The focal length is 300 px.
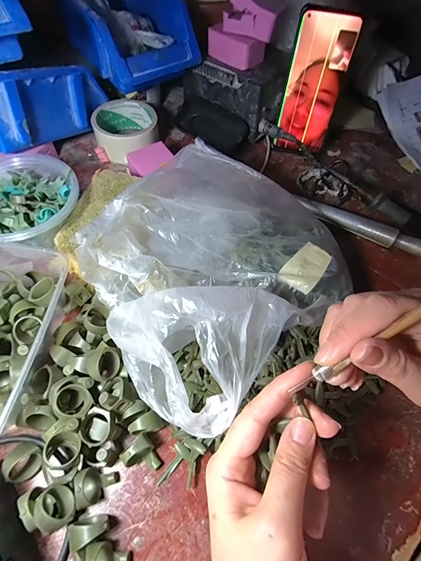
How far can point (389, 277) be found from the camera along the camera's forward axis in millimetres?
359

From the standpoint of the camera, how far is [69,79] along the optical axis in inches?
14.51

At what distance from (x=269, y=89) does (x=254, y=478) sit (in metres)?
0.439

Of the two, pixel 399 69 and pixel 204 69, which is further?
pixel 399 69

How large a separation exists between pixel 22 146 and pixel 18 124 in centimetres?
2.5

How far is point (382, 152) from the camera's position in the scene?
475mm

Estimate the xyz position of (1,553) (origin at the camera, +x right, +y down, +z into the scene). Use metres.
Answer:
(-0.129, 0.169, 0.185)

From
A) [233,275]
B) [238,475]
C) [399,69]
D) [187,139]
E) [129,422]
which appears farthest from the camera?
[399,69]

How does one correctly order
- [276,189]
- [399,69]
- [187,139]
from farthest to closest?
[399,69] > [187,139] > [276,189]

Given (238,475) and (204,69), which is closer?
(238,475)

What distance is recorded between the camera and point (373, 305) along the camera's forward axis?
6.71 inches

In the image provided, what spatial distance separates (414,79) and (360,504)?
0.614 meters

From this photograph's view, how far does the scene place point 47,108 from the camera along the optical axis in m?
0.369

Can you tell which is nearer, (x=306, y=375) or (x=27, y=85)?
(x=306, y=375)

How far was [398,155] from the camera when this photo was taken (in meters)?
0.472

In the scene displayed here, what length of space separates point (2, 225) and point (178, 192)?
181 millimetres

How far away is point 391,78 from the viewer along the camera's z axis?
1.597ft

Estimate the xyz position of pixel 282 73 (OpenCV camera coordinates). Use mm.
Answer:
(97, -282, 407)

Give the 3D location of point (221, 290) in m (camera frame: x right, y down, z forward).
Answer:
(0.008, 0.008, 0.224)

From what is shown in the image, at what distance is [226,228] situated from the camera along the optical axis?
0.288 m

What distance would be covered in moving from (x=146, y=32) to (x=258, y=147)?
8.23 inches

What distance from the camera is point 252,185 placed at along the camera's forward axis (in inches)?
12.25

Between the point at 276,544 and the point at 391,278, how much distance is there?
0.311m
